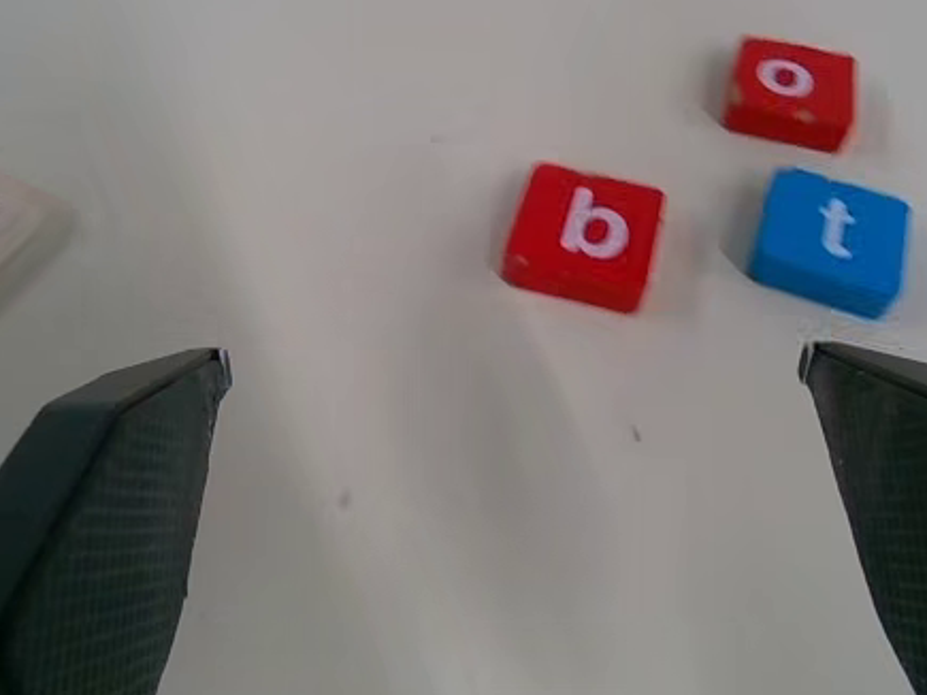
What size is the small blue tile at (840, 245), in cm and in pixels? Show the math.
Real span ≈ 3.1 cm
Endpoints: (761, 222), (902, 263)
Span in pixels = √((902 − 761)² + (263 − 222)²) = 147 px
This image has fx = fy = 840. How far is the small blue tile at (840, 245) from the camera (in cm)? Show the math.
Depth = focal length × real span / span in pixels = 840 × 3.1 / 147 = 17.7 cm
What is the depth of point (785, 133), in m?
0.214
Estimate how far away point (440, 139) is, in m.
0.218
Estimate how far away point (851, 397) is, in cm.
9.4
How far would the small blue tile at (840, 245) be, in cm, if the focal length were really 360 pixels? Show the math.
Depth = focal length × real span / span in pixels = 360 × 3.1 / 147 = 7.6 cm
